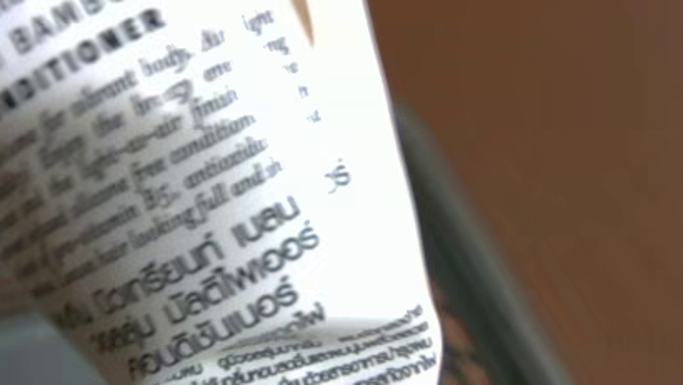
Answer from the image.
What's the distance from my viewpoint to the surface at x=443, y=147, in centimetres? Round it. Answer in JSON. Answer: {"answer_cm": 66}
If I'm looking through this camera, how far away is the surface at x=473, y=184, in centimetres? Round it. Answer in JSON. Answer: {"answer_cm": 65}
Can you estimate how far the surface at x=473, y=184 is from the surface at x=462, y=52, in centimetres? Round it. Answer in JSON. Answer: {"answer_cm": 15}
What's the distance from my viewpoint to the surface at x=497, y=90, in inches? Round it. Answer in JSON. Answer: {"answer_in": 23}
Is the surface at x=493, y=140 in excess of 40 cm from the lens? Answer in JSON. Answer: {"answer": true}
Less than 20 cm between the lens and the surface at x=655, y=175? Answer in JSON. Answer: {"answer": false}
